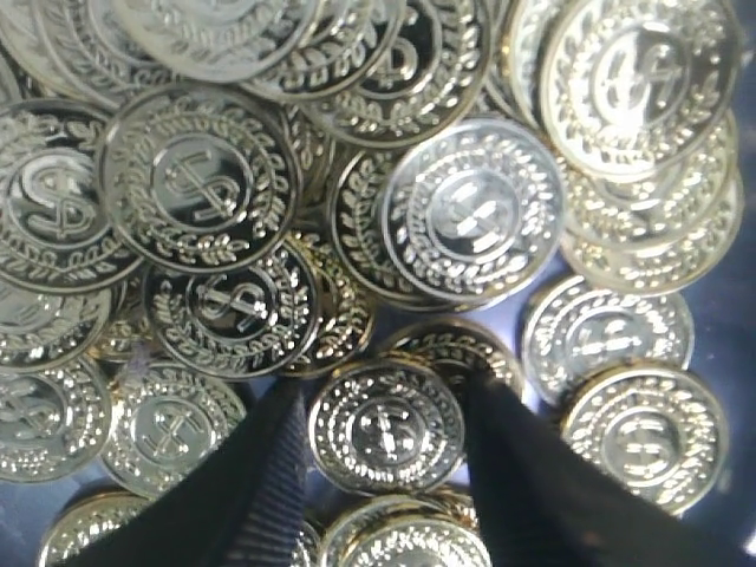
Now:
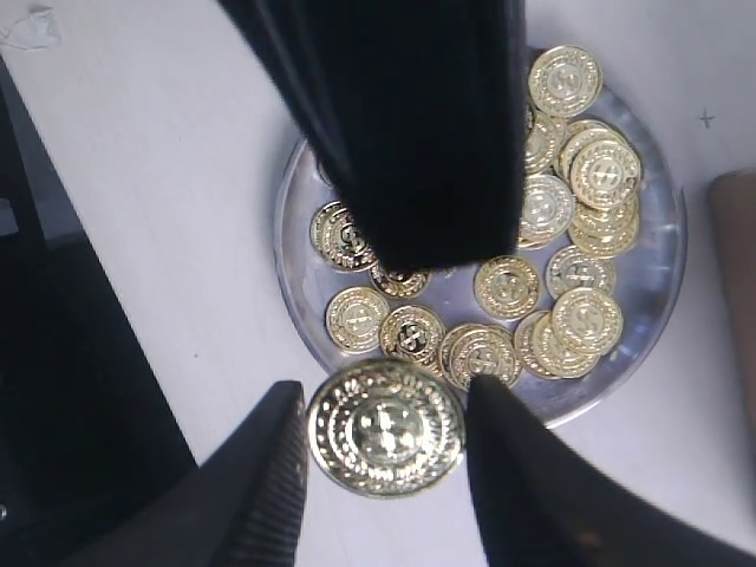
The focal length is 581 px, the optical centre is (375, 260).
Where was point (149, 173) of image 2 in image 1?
out of view
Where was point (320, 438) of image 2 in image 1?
moved
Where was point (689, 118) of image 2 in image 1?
out of view
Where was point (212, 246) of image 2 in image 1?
out of view
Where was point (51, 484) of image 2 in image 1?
out of view
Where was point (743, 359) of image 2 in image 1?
out of view
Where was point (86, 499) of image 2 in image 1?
out of view
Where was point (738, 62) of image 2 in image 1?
out of view
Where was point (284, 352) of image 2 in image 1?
out of view
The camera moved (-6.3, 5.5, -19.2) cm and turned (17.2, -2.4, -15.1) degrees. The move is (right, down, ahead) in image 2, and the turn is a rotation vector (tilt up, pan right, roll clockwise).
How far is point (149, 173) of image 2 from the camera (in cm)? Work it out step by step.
Same point in image 1: out of view, so can't triangulate
Estimated depth ≈ 31.3 cm
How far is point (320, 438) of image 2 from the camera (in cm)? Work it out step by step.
Same point in image 1: it moved, so can't triangulate
Estimated depth ≈ 11.7 cm
